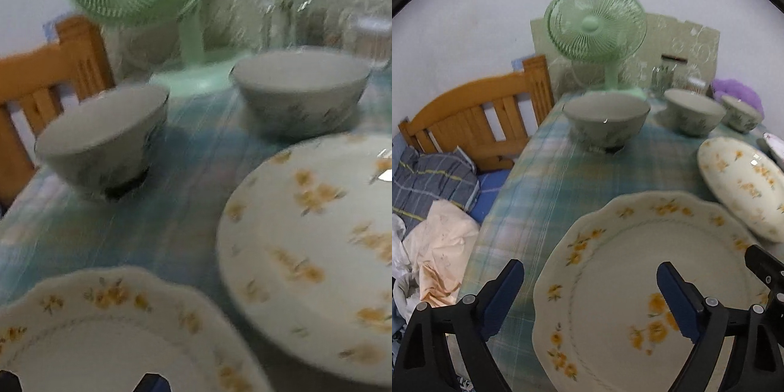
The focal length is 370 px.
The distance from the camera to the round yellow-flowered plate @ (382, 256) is 20 cm.
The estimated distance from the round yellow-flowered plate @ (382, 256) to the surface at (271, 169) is 10 cm.
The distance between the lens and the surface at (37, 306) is 21 cm.
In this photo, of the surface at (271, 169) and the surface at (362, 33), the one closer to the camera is the surface at (271, 169).
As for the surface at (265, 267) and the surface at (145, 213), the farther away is the surface at (145, 213).
